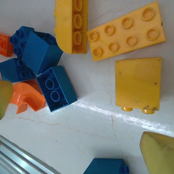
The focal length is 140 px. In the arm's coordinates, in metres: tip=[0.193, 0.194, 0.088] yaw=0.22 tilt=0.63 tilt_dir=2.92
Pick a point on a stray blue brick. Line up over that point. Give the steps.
Stray blue brick: at (105, 168)
Where the gripper would land: (108, 105)
Error right in the picture ≈ 0.006 m (measured in the arm's xy plane; from this camera angle, the point appears left of the landing spot)
Error up in the picture ≈ -0.066 m
Picture right, in the arm's axes = (cos(yaw), sin(yaw)) = (cos(0.22), sin(0.22)) = (0.976, 0.218)
Picture up, in the arm's axes = (-sin(yaw), cos(yaw)) = (-0.218, 0.976)
Move = error right × picture right + error up × picture up = 0.006 × (0.976, 0.218) + (-0.066) × (-0.218, 0.976) = (0.020, -0.063) m
Goal = tip + move = (0.193, 0.194) + (0.020, -0.063) = (0.213, 0.131) m
Length of the move = √(0.020² + (-0.063)²) = 0.066 m
Lined up before the move (within 0.02 m)? 0.066 ≥ 0.02, so no
